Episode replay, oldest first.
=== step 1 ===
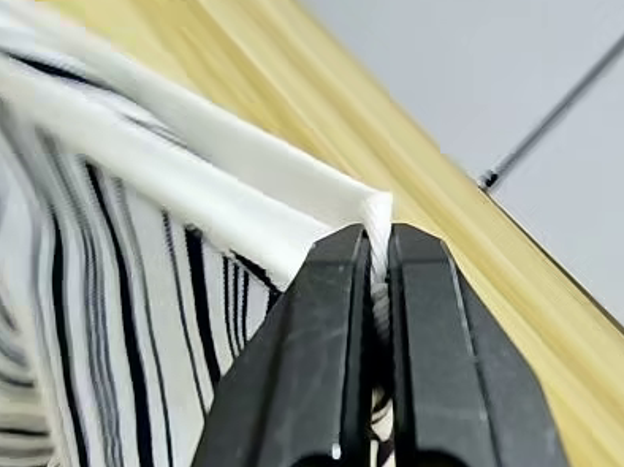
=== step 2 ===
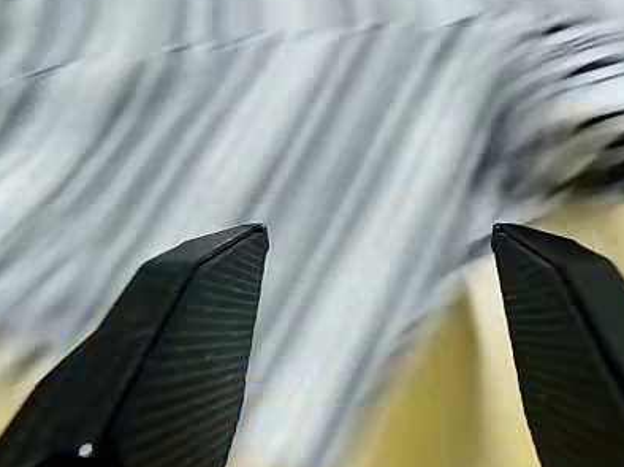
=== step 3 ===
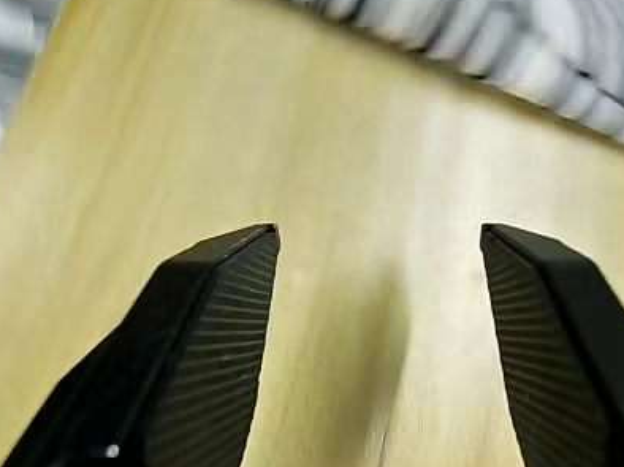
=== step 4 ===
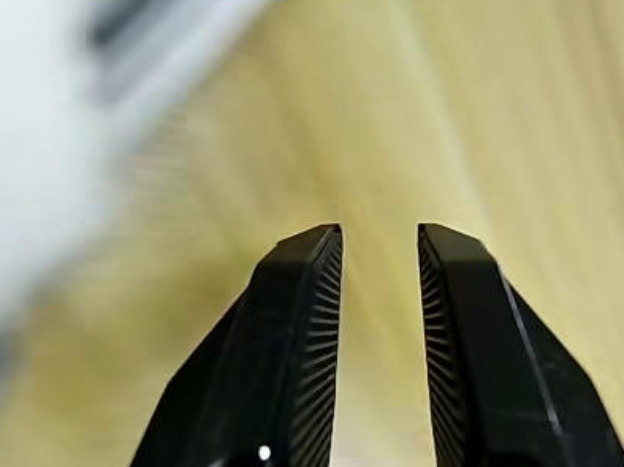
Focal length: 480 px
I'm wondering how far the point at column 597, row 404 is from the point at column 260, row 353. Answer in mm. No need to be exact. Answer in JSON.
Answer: {"answer_mm": 42}
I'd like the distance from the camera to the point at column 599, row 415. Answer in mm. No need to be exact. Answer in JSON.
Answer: {"answer_mm": 54}
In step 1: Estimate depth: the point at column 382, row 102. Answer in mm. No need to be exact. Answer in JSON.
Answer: {"answer_mm": 807}
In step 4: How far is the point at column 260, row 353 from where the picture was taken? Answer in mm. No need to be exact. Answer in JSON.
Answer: {"answer_mm": 62}
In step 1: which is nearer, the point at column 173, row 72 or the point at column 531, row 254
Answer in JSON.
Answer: {"answer": "point at column 173, row 72"}
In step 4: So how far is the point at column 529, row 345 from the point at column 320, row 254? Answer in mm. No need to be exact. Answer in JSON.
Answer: {"answer_mm": 34}
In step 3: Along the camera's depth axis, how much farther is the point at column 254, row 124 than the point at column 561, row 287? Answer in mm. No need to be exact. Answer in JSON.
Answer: {"answer_mm": 85}
